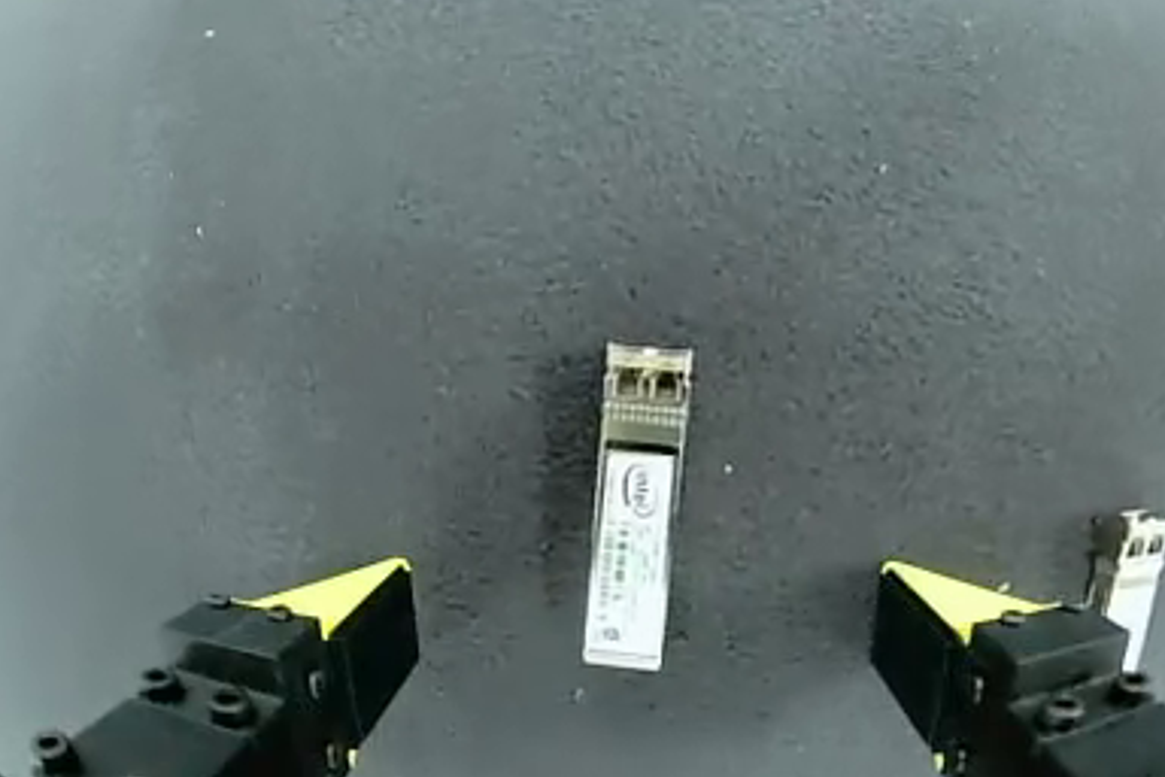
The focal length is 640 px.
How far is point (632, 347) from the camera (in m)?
0.114
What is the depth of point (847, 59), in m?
0.117
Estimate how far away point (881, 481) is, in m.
0.109
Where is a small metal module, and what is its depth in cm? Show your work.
Location: (650, 383)
Edges: (596, 503), (674, 511)
Size in the image = sqrt((674 - 596)^2 + (511 - 503)^2) = 78 px
Real size ≈ 1.3 cm
Distance = focal length * real size / size in the image = 640 * 1.3 / 78 = 10.7 cm
